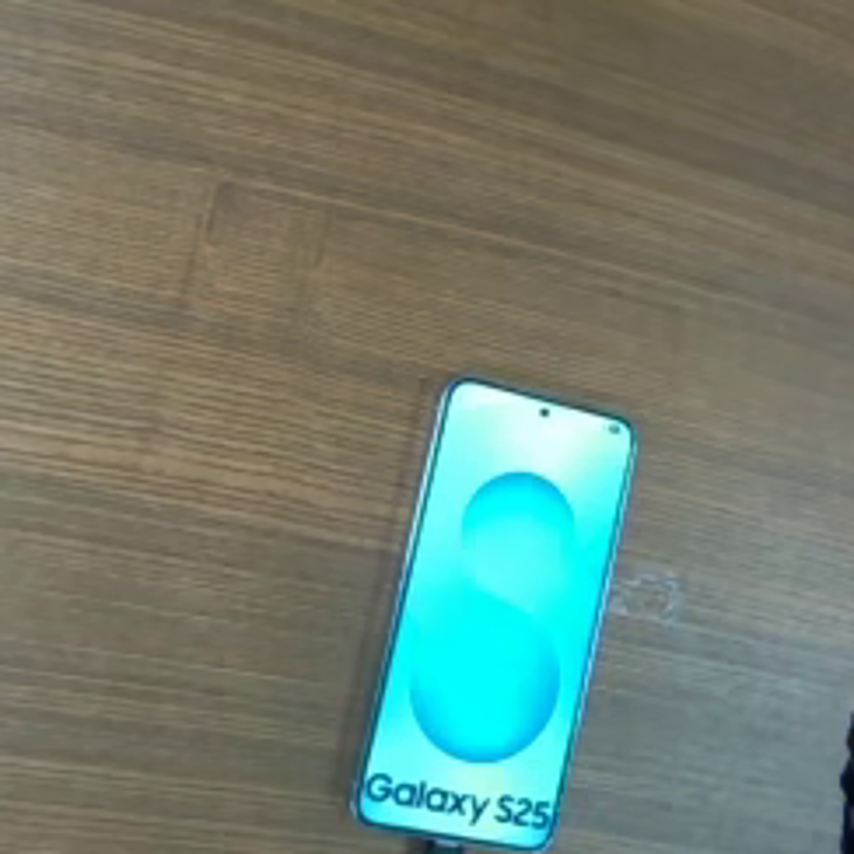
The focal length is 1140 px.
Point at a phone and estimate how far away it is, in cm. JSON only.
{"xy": [526, 474], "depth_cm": 37.5}
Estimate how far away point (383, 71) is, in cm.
37.8
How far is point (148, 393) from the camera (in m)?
0.35
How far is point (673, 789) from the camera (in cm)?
39.4
